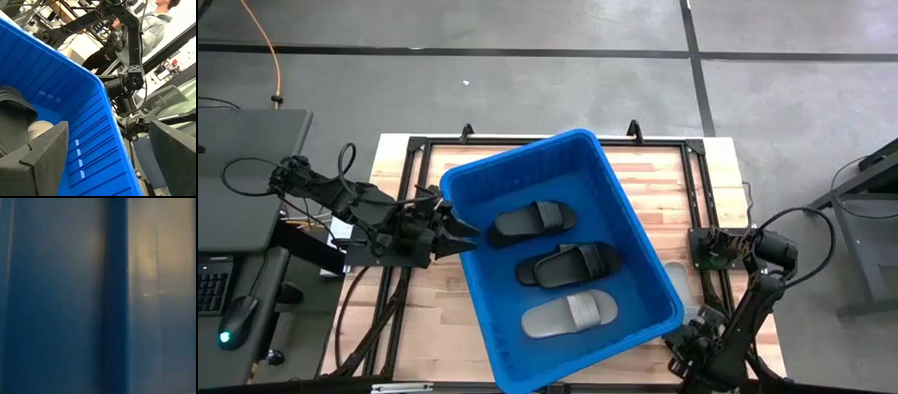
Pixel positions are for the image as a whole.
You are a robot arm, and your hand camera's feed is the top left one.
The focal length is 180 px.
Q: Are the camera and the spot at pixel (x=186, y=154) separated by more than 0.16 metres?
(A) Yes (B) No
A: (B)
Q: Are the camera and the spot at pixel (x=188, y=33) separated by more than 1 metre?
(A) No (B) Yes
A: (A)
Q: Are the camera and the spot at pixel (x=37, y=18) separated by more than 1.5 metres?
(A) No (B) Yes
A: (B)
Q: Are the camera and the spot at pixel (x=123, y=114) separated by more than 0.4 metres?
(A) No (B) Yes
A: (B)
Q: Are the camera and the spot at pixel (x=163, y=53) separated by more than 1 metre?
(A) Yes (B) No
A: (B)
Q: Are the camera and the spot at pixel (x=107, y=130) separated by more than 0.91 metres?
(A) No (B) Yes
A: (A)
